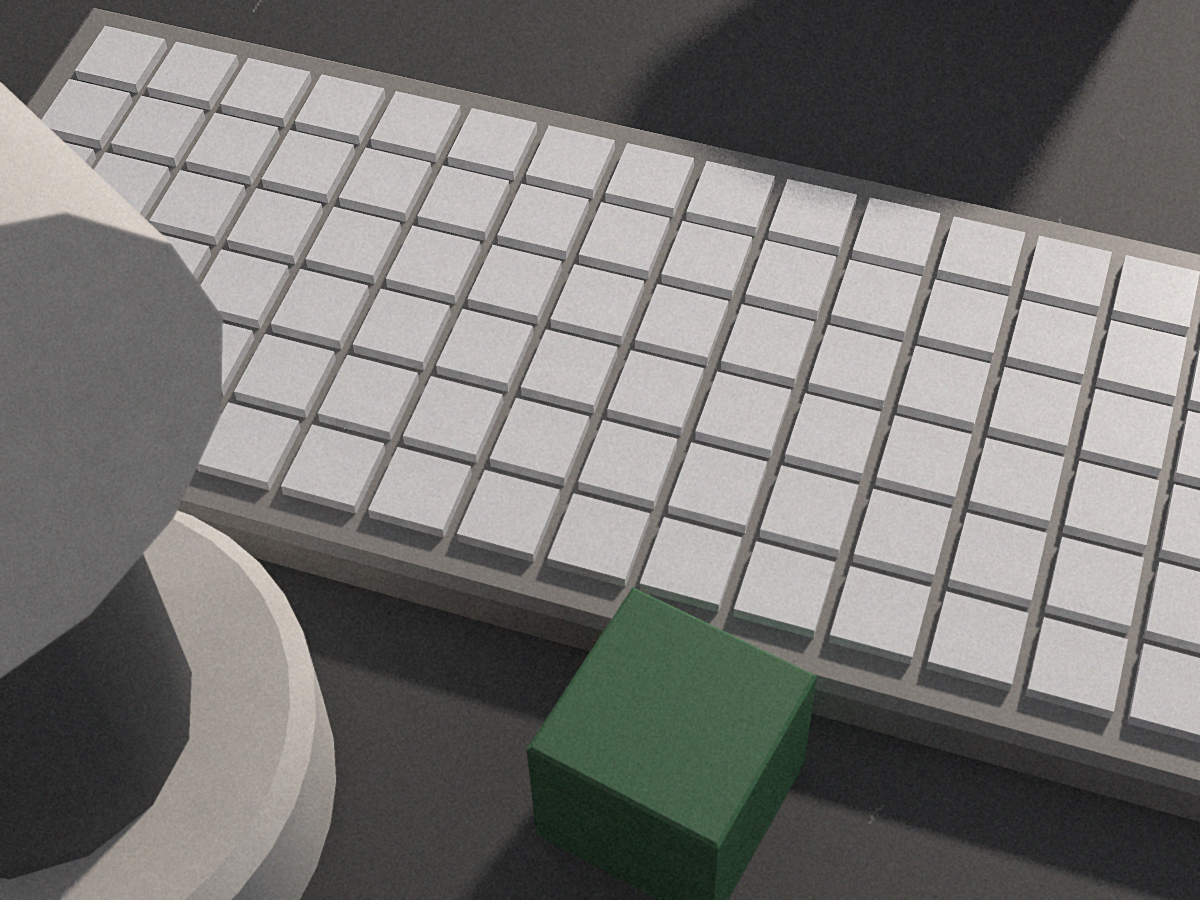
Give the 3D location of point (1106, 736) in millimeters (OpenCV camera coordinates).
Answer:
(94, 53, 356)

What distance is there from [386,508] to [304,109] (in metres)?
0.12

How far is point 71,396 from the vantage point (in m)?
0.23

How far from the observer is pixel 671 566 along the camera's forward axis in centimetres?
37.5

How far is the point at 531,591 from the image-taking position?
1.234 ft

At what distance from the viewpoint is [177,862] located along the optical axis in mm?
323

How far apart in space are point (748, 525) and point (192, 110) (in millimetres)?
170

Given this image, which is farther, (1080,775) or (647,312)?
(647,312)

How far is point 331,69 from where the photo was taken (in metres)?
0.46

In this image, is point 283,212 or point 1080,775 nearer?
point 1080,775

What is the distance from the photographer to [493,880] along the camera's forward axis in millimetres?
357

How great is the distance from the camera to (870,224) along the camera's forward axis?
425 millimetres

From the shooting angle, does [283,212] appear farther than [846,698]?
Yes

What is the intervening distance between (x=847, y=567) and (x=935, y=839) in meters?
0.06

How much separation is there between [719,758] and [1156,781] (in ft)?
0.28

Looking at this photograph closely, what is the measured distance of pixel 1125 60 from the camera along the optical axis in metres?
0.48

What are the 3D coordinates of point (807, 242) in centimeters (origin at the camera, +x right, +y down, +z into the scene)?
(4.6, -4.6, 42.4)
